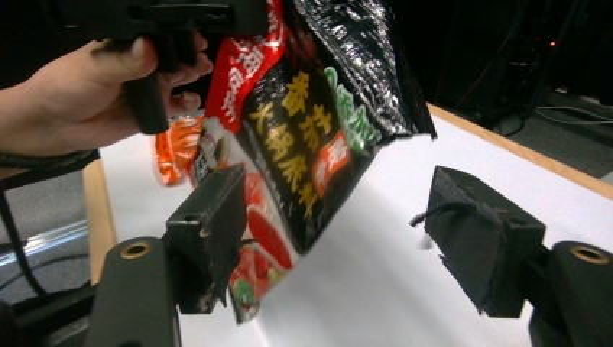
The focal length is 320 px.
Can you tell me whether the surface at (373,36) or the surface at (487,230) is closer to the camera? Format: JSON

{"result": "surface at (487,230)"}

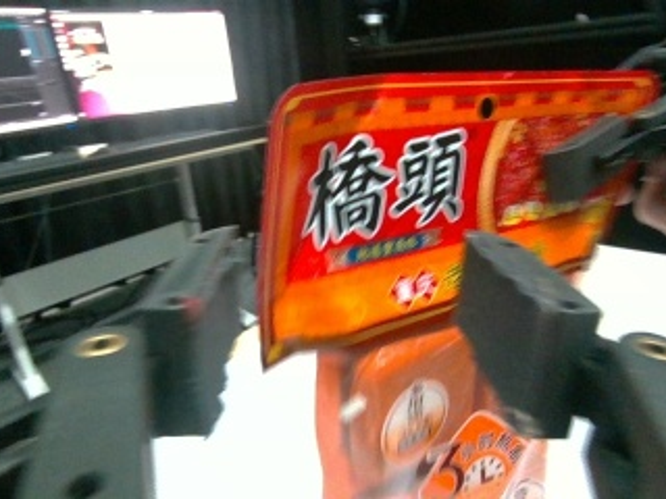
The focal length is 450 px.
Can you tell me whether the surface at (9,254) or the surface at (560,211) is closer to the camera? Format: JSON

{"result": "surface at (560,211)"}

